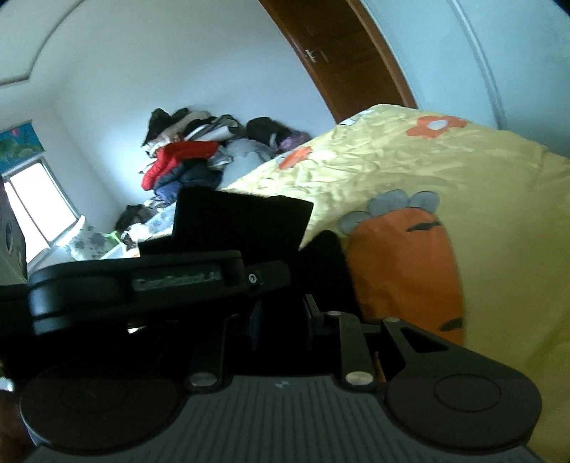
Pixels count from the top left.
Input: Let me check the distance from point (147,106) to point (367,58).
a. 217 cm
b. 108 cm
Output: a
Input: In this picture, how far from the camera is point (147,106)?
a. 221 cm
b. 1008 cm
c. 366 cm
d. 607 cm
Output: a
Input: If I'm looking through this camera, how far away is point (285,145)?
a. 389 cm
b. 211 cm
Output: b
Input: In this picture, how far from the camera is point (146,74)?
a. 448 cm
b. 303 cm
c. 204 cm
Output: c
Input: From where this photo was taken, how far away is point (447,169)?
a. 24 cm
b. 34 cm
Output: a
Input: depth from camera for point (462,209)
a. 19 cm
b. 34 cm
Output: a
